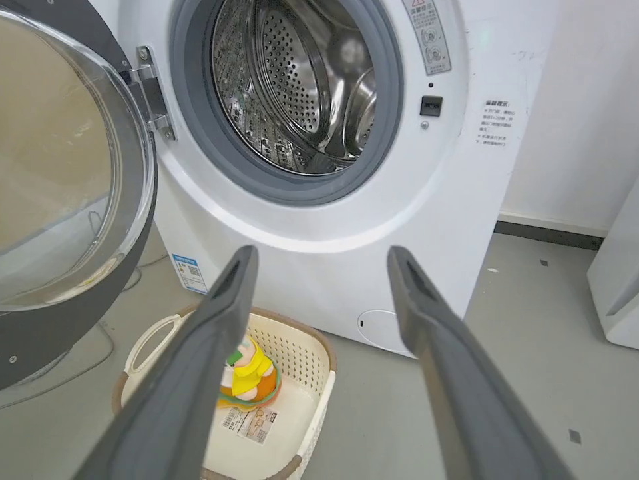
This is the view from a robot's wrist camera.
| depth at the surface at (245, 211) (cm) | 58.0 |
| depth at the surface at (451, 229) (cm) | 42.9 |
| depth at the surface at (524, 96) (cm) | 31.5 |
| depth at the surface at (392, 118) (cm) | 39.2 |
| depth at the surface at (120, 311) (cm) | 79.5 |
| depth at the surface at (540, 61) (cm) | 29.4 |
